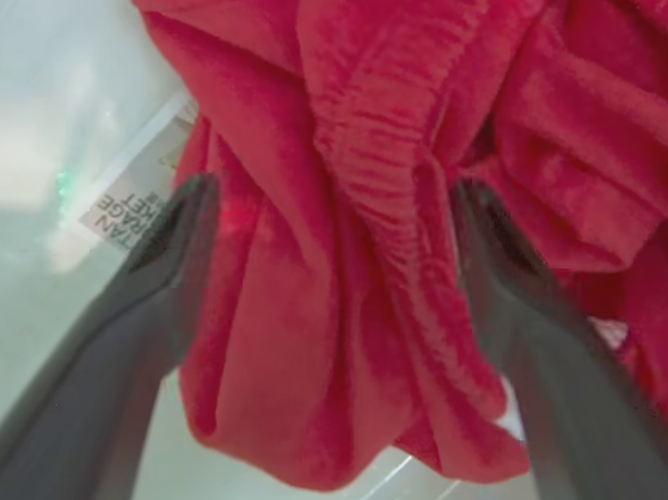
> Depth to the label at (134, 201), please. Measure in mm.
143
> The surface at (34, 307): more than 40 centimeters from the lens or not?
No.
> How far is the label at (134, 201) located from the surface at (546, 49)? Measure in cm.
10.0
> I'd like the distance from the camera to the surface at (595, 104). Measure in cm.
11.8
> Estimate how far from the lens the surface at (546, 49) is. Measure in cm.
11.3
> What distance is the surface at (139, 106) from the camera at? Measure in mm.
135
